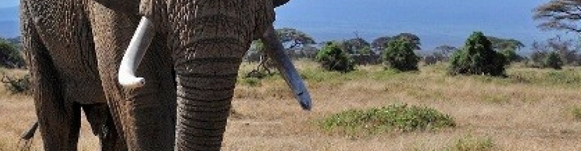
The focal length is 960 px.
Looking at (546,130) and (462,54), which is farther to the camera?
(462,54)

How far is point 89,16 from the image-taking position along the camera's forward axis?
164 inches

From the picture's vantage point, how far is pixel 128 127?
152 inches

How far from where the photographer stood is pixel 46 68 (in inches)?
212

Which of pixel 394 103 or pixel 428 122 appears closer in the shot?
pixel 428 122

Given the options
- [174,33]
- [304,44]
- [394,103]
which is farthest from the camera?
[304,44]

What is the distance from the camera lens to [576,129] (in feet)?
46.0

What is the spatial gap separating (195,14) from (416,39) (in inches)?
2281

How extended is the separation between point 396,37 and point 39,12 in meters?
51.0

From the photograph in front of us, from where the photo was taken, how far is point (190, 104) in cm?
302

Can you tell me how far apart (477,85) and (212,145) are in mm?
21951

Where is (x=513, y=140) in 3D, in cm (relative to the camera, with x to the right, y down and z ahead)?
(273, 80, 1164)

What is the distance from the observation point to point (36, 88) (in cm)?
550

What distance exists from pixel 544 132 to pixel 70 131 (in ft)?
30.4

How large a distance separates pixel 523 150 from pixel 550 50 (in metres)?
56.5

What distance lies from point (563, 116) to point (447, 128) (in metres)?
3.21

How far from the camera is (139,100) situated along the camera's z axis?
376 cm

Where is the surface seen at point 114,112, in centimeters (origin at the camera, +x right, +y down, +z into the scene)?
(-74, 16, 411)

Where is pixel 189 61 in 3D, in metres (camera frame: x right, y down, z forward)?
(-0.31, -0.04, 2.96)

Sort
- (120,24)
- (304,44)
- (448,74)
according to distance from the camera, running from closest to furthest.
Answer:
(120,24) → (448,74) → (304,44)

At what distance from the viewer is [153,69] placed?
12.3ft

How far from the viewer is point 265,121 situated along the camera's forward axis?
600 inches

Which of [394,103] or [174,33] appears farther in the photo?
[394,103]
